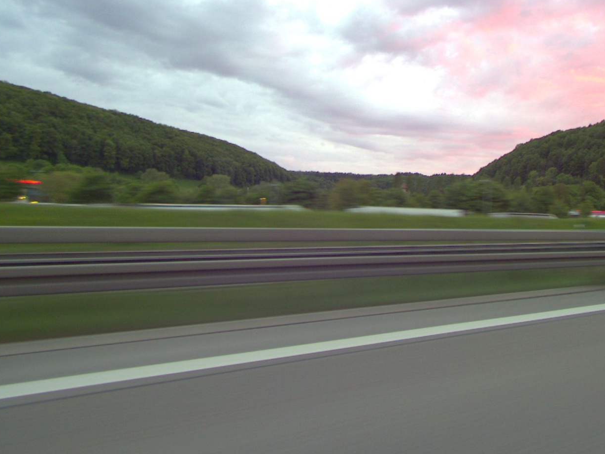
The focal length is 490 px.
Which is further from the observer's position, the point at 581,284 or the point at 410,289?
the point at 581,284

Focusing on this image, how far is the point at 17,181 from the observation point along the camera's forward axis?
63.8 m

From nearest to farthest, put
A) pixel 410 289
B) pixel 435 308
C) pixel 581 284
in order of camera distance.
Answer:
1. pixel 435 308
2. pixel 410 289
3. pixel 581 284

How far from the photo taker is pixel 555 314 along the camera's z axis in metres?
7.78

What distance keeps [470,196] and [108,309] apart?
77.5 metres

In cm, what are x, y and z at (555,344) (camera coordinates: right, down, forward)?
(313, 140, 592)

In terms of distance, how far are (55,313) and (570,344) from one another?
20.9 feet

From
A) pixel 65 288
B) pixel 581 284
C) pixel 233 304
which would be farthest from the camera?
pixel 581 284

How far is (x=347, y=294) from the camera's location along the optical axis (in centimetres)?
756

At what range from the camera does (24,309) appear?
5.74 metres

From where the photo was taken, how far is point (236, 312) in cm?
681

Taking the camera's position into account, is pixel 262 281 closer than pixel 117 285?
No

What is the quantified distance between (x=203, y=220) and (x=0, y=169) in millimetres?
47687

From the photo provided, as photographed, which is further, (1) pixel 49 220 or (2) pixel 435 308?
(1) pixel 49 220

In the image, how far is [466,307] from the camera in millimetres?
8108

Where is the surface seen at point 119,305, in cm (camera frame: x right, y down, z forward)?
(-237, 98, 642)

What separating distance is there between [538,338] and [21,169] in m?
72.3

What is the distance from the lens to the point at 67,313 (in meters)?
6.08

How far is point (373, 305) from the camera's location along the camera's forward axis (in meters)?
7.48

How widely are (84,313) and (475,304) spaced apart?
609cm

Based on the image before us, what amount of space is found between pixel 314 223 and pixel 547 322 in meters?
25.8

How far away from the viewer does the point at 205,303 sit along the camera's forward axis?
6.93 m

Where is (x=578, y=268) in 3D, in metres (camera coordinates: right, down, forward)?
(5.94, 0.86, 10.25)
